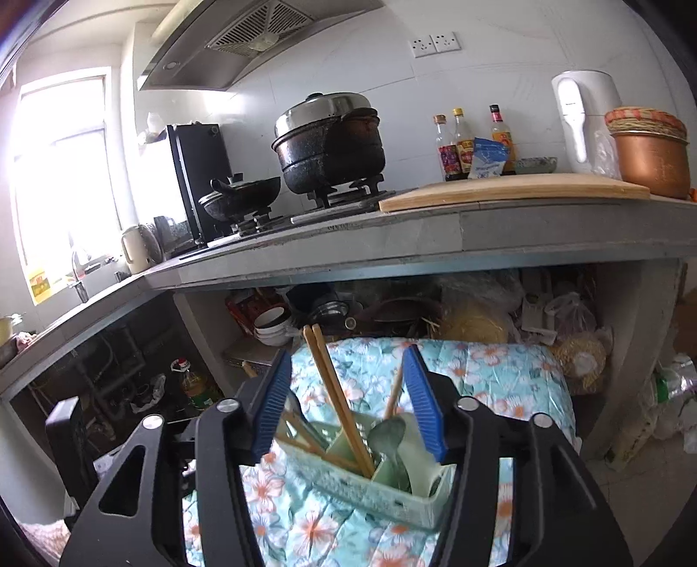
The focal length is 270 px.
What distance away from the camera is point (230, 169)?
1204mm

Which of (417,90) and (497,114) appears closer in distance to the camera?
(497,114)

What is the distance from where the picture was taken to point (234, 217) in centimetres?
84.9

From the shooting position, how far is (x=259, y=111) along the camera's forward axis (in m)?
1.011

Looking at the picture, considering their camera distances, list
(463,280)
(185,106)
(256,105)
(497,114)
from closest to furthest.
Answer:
1. (463,280)
2. (497,114)
3. (256,105)
4. (185,106)

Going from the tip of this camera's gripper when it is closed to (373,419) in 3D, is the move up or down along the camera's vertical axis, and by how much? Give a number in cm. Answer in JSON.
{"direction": "down", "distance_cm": 9.2}

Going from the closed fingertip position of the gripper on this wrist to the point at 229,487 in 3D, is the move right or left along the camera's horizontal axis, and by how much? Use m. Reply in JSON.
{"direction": "left", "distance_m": 0.030}

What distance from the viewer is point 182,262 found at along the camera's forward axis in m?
0.721

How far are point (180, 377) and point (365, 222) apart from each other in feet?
4.059

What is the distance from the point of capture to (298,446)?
0.759 feet

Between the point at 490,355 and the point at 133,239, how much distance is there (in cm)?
173.2

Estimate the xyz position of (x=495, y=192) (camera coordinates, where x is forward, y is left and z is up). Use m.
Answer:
(0.311, -0.207, 0.132)

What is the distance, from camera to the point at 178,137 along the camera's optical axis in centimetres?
91.0

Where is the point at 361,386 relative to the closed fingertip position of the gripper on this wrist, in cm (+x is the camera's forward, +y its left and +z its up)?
(32.4, -2.7, -13.8)

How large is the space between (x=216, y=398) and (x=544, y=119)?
1827mm

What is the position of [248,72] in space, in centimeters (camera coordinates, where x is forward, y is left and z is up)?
(92.3, 47.0, 104.9)

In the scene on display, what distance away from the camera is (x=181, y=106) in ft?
3.844

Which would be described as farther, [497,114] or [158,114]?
[158,114]

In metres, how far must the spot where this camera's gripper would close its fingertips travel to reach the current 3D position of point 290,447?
0.173

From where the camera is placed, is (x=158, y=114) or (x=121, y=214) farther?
(x=121, y=214)

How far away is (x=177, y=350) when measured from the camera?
4.150 feet

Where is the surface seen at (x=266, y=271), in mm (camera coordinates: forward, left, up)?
(559, 169, 35)

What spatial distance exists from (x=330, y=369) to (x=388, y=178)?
84.1cm

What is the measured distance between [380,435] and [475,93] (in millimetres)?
979

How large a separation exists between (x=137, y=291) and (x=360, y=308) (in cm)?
94.1

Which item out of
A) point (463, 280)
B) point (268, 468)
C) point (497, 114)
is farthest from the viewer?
point (497, 114)

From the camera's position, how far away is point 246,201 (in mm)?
807
